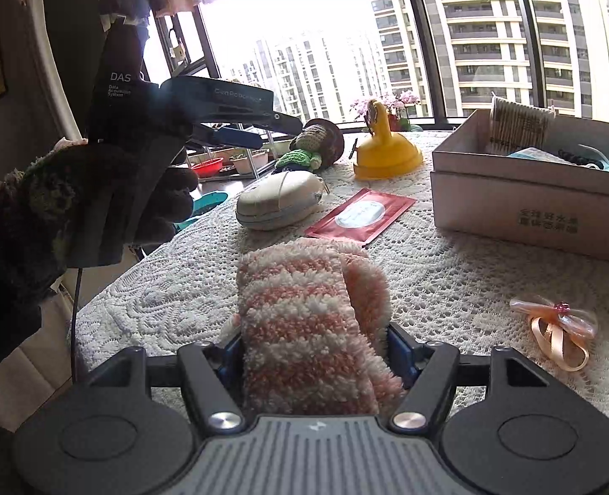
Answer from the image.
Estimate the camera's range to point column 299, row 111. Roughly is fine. Around 245 cm.
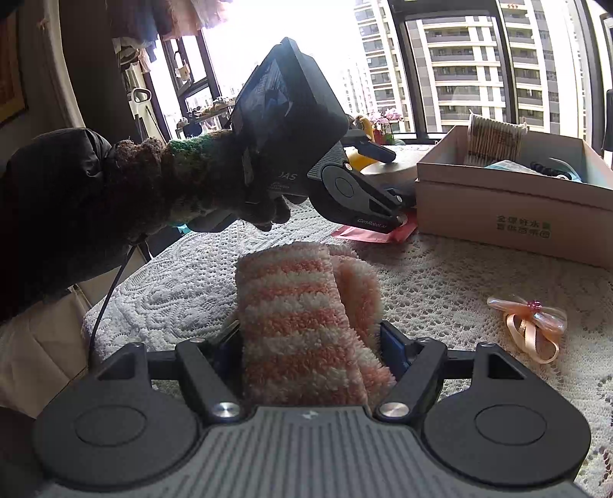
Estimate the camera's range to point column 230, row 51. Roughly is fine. Around 219 cm.
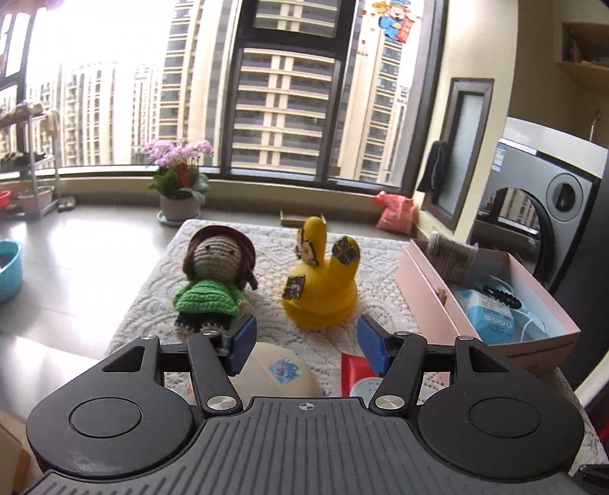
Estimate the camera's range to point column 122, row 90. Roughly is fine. Around 148 cm.
